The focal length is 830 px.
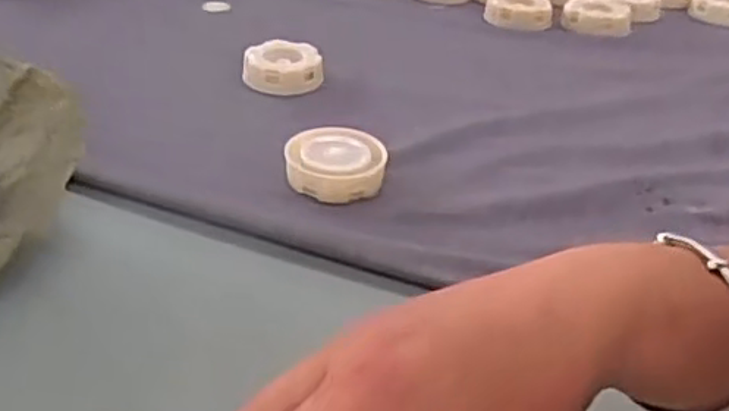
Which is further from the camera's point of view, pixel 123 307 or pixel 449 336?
pixel 123 307

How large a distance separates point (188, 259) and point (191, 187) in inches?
2.51

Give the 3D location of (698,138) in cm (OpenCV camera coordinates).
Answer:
(23.7, -4.8, 60.1)

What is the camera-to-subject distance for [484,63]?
69.3 cm

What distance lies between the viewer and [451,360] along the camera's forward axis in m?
0.278

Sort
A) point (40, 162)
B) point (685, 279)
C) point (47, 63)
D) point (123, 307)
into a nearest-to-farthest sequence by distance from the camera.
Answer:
1. point (685, 279)
2. point (123, 307)
3. point (40, 162)
4. point (47, 63)

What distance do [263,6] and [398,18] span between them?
12.7 centimetres

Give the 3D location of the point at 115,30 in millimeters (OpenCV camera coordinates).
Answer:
(-217, -152, 703)

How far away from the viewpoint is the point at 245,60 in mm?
636

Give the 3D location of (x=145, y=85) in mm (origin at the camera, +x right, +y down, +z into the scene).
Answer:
(-169, -92, 628)

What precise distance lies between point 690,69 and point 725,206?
0.713 feet

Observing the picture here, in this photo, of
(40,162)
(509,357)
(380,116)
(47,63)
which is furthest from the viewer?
(47,63)

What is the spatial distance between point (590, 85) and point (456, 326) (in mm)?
436

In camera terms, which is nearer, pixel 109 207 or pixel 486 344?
pixel 486 344

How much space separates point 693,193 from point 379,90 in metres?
0.239

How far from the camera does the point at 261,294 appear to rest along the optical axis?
44.5 centimetres

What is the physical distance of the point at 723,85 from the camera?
67.7cm

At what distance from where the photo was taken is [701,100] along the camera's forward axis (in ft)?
2.143

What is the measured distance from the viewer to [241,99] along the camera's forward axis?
623mm

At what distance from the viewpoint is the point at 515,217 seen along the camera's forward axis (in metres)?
0.509

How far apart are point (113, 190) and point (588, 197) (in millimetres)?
295

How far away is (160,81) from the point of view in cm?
63.5

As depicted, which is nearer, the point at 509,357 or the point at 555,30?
the point at 509,357
